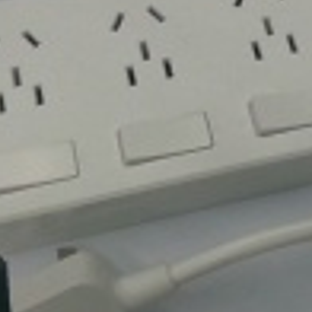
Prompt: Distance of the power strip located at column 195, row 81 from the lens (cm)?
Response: 24.1 centimetres

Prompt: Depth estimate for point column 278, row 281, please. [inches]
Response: 8.9 inches

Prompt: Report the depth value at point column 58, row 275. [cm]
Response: 20.2 centimetres

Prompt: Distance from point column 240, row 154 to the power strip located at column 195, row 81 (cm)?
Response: 3.2 centimetres

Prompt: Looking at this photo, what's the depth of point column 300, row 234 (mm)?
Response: 204 millimetres

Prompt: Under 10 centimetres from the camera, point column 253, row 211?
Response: Nope

